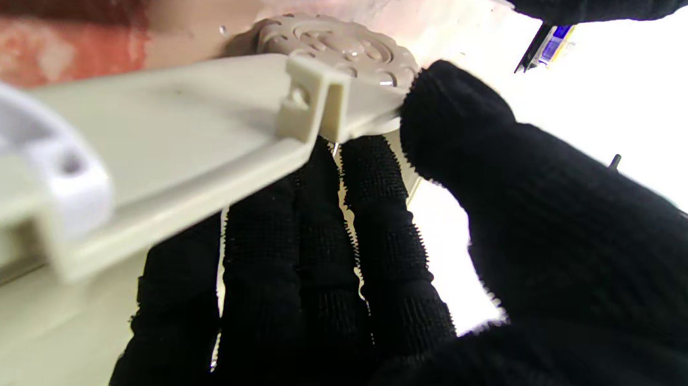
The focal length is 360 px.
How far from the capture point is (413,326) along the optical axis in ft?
0.308

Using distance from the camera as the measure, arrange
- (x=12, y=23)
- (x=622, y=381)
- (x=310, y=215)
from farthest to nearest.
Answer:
(x=310, y=215)
(x=12, y=23)
(x=622, y=381)

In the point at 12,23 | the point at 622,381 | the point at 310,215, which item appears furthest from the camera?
the point at 310,215

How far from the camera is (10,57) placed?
2.93 inches

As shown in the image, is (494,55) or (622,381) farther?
(494,55)

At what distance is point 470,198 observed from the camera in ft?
0.222

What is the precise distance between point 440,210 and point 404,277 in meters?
0.576

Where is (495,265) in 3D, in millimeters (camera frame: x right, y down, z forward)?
(26, 13, 64)

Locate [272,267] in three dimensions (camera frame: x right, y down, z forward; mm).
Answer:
(-18, 19, 90)

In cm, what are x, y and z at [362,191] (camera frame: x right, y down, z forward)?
(0.6, -0.1, 11.3)

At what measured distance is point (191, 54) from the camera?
117mm

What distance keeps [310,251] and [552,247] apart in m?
0.062

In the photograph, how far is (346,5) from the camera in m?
0.175

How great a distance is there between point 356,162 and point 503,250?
60mm

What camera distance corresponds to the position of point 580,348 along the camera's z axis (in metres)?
0.050

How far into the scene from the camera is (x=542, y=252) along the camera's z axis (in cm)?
5.9

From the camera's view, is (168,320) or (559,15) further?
(559,15)

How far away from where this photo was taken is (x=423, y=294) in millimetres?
100

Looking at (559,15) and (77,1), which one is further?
(559,15)

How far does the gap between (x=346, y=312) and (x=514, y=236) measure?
49mm

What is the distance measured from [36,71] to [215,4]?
0.057 metres

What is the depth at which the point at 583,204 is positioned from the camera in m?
0.056

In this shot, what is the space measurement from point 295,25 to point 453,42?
26.0cm
